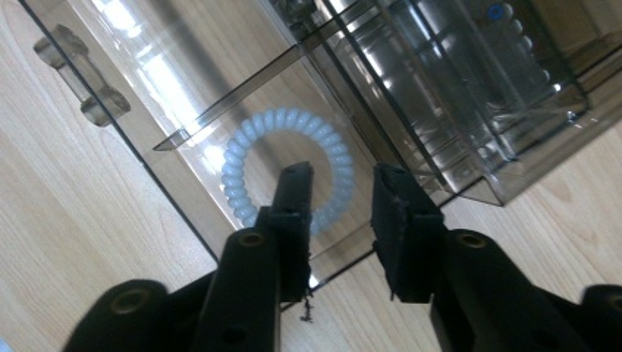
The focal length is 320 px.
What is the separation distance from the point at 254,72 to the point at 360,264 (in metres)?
0.139

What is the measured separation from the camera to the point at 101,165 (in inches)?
7.64

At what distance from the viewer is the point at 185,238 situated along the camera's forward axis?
201mm

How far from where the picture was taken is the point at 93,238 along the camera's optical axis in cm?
19.7

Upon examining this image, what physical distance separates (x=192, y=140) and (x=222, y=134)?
1.8 cm

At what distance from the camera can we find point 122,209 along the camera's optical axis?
19.7 centimetres

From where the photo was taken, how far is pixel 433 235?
73 millimetres

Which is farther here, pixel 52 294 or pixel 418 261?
pixel 52 294

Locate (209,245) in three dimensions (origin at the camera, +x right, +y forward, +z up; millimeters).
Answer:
(-64, 202, -44)

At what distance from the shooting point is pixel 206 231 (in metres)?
0.201

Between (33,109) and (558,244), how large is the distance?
34.7cm

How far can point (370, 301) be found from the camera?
0.211 m

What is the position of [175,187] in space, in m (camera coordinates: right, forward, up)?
(-0.084, 0.198, -0.007)

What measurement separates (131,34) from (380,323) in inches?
9.46

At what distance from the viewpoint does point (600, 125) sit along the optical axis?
102mm

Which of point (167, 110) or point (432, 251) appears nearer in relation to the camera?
point (432, 251)

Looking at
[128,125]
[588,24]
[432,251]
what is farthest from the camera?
[588,24]

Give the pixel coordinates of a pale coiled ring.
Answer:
(341, 170)
